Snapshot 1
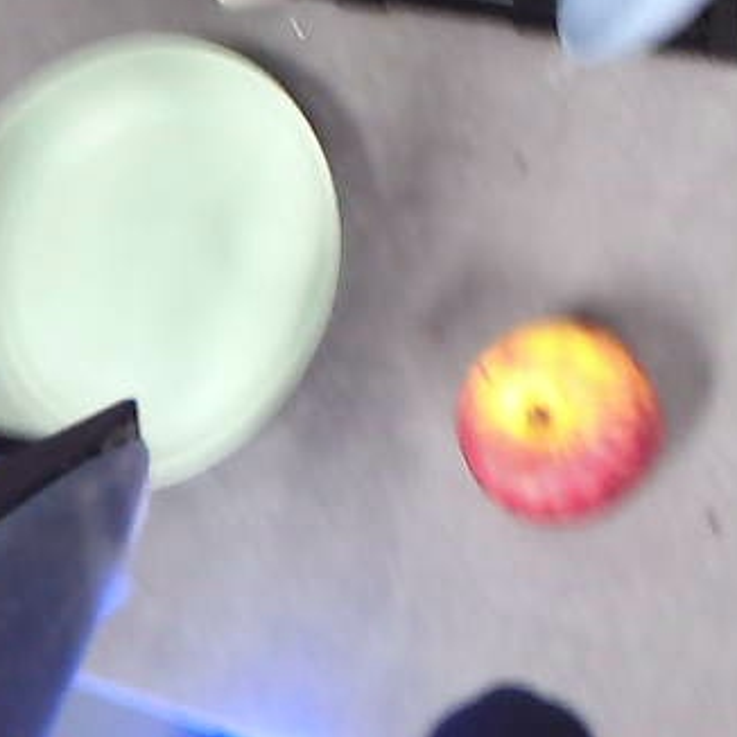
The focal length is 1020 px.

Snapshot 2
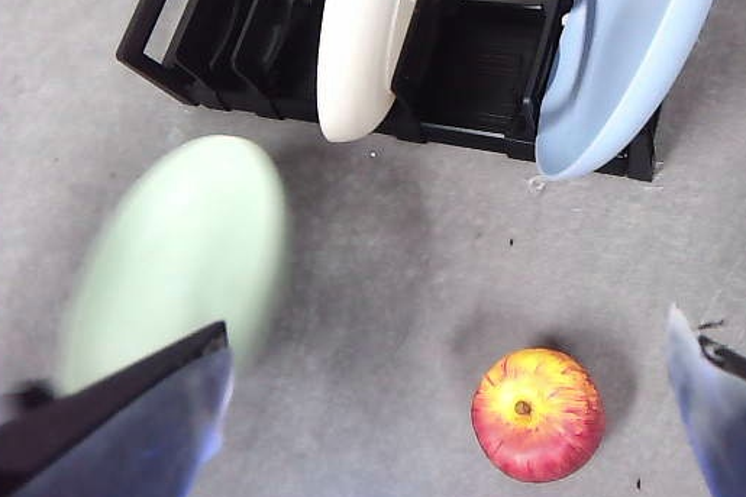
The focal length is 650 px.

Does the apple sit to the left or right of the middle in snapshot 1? Right.
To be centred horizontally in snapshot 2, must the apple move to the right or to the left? Left.
